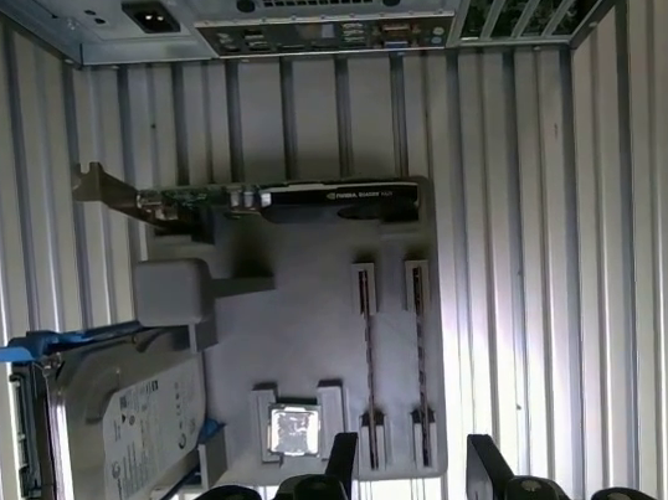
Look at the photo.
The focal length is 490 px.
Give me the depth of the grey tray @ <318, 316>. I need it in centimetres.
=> 34.8
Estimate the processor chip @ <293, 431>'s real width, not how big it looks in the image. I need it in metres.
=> 0.036
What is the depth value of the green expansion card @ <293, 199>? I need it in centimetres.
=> 27.0
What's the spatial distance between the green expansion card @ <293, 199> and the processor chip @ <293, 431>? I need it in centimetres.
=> 16.6
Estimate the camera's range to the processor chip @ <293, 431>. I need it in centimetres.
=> 34.3
